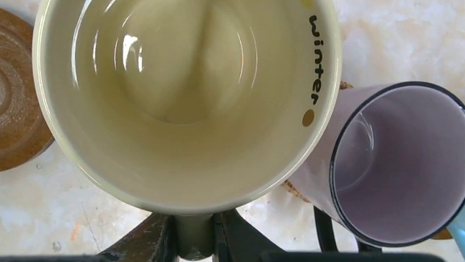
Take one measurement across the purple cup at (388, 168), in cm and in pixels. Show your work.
Real size ≈ 8.7 cm
Opposite edges: (352, 231), (438, 86)
Apparent size = sqrt((438 - 352)^2 + (231 - 86)^2) = 169 px
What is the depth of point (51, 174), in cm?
22.6
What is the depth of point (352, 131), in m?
0.242
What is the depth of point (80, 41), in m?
0.107
